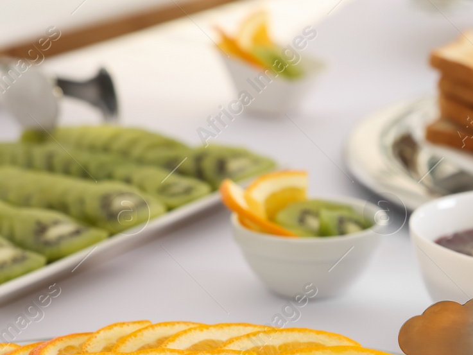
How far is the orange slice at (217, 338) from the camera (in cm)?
100.5
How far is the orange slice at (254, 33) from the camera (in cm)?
144.0
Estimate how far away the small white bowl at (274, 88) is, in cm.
141.1
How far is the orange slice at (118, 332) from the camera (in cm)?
100.2
